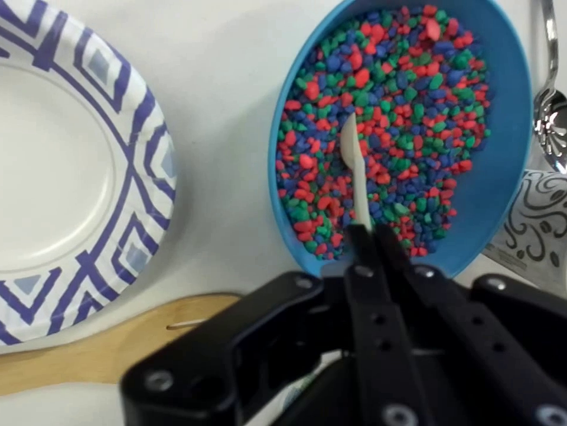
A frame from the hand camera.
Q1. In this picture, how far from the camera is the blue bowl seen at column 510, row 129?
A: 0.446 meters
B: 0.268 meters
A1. B

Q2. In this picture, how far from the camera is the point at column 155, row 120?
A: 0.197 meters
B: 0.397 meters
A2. A

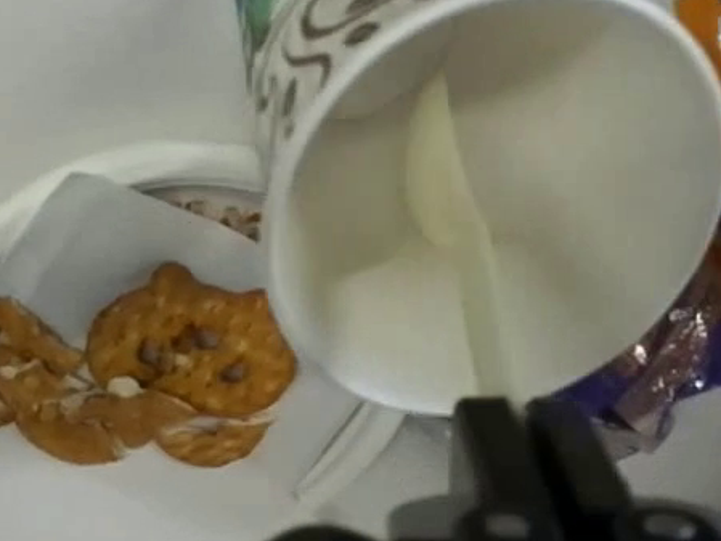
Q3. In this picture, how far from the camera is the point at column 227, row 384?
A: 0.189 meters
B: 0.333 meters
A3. B

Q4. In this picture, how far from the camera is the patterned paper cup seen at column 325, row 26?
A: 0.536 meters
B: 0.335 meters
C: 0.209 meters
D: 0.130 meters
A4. C

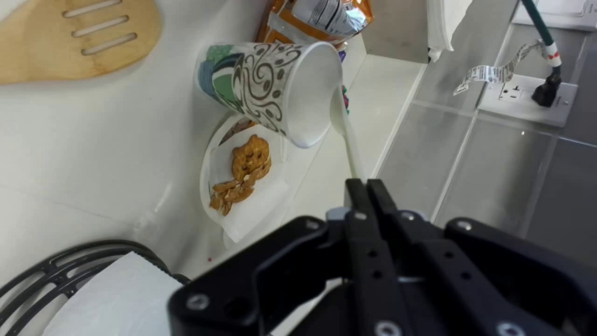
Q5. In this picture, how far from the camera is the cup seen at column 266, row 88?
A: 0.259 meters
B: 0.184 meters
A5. A

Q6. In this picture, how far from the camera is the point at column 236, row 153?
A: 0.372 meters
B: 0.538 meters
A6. A

